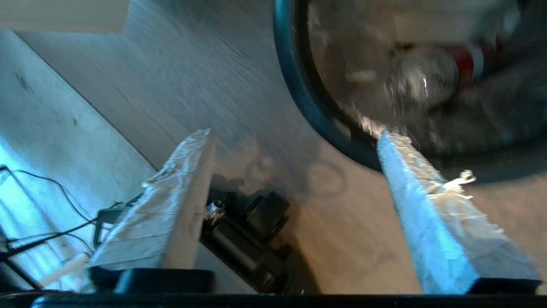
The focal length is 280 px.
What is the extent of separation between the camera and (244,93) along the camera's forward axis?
60.2 centimetres

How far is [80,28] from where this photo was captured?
0.480m

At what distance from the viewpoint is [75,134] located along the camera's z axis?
0.931 metres

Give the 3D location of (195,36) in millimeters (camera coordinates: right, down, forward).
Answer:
(-177, -266, 613)

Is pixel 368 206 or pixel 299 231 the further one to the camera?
pixel 299 231

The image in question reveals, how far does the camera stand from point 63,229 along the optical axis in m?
1.158

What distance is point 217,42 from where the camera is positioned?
0.593 meters

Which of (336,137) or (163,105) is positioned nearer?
(336,137)

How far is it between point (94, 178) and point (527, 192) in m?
1.159

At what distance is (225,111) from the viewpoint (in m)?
0.639

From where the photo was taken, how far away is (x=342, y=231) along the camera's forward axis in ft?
1.962

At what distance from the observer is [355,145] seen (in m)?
0.186

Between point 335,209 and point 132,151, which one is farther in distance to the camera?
point 132,151

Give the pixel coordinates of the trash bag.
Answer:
[406,85]

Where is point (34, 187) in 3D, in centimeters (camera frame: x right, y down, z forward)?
(-103.0, 13.8, 117.0)

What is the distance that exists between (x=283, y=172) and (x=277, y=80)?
20.0 cm

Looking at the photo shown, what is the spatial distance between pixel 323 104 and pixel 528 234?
479 millimetres

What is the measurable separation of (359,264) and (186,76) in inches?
23.18
